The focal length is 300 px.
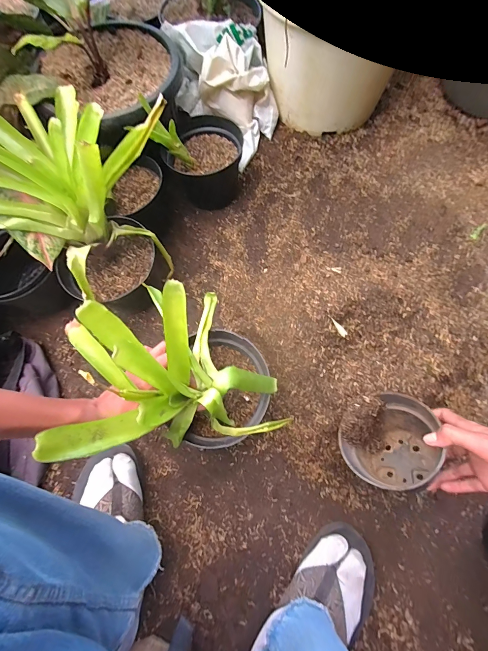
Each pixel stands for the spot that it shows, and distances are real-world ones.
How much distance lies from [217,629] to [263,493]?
0.196 meters

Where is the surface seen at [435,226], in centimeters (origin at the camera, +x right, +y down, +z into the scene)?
(43.6, -22.4, 67.1)

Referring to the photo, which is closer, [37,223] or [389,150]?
[37,223]

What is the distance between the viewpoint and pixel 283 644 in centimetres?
34.4

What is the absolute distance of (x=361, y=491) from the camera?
513 millimetres

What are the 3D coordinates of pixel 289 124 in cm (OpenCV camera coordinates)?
(12.1, -52.8, 77.6)

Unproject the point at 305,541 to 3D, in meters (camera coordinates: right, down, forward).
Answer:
(0.103, 0.359, 0.491)

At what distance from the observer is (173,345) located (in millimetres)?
329

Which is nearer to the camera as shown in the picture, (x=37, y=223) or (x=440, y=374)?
(x=37, y=223)

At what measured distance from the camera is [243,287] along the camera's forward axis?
618 millimetres

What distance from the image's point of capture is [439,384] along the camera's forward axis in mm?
498

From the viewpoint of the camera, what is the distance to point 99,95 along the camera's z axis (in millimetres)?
577

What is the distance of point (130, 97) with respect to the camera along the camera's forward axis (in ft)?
1.892

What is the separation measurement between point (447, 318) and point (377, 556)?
0.419 meters

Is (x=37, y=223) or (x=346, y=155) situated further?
(x=346, y=155)

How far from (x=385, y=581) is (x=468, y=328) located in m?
0.444

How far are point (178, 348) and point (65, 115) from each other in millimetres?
398

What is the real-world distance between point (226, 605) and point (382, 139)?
1.052 m

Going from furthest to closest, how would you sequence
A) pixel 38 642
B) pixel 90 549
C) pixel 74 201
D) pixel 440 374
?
1. pixel 440 374
2. pixel 74 201
3. pixel 90 549
4. pixel 38 642

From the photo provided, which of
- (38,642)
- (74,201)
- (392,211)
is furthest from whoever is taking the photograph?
(392,211)

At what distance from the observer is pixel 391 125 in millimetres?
787

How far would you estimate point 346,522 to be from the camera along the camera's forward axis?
1.639 ft

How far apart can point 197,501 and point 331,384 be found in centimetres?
30.6
